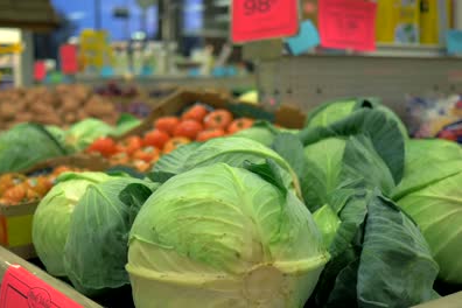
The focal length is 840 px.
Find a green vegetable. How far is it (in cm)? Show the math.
Pixel: (103, 233)
Endpoints: (83, 293), (124, 177)
Size in the image = sqrt((124 - 83)^2 + (293 - 177)^2) = 123 px
Actual size: about 14.7 cm
Distance = focal length * actual size / size in the image = 840 * 14.7 / 123 = 100.4 cm
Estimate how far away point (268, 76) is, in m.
1.774
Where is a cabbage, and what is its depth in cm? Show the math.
Pixel: (219, 154)
Endpoints: (158, 161), (284, 159)
Size in the image = sqrt((284 - 158)^2 + (161 - 159)^2) = 126 px
Actual size: about 16.1 cm
Distance = focal length * actual size / size in the image = 840 * 16.1 / 126 = 107.3 cm
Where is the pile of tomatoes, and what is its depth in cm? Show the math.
Pixel: (169, 137)
Endpoints: (88, 152), (252, 119)
Size in the image = sqrt((252 - 88)^2 + (152 - 119)^2) = 167 px
Actual size: about 34.0 cm
Distance = focal length * actual size / size in the image = 840 * 34.0 / 167 = 171.0 cm
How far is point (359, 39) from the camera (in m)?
1.659
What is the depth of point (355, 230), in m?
0.953
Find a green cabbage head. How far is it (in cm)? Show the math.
Pixel: (60, 217)
Endpoints: (42, 261), (77, 173)
Size in the image = sqrt((77 - 42)^2 + (261 - 173)^2) = 95 px
Actual size: about 12.9 cm
Distance = focal length * actual size / size in the image = 840 * 12.9 / 95 = 114.1 cm
